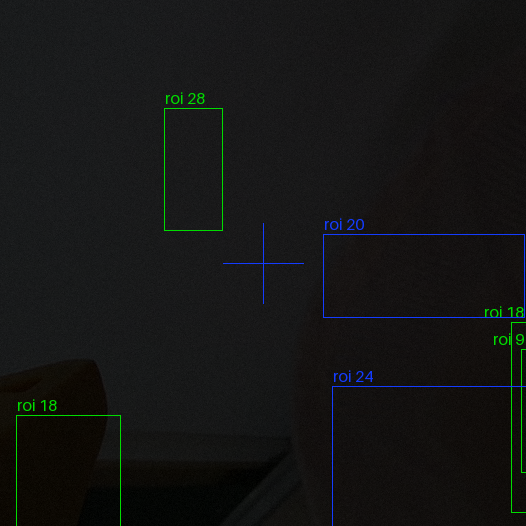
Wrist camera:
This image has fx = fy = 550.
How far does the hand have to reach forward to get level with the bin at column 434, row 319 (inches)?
7.6 inches
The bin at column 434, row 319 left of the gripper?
No
